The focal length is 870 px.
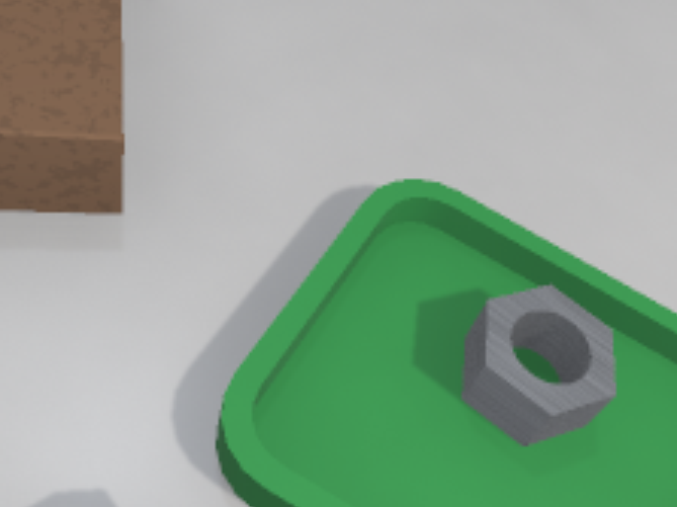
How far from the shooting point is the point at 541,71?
0.296 m

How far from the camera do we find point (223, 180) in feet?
0.777

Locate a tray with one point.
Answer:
(469, 475)

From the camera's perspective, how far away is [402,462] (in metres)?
0.193

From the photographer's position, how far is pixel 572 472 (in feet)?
0.658

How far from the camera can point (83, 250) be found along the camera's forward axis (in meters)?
0.214

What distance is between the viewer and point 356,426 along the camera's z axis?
7.74 inches

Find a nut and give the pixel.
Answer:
[557,344]
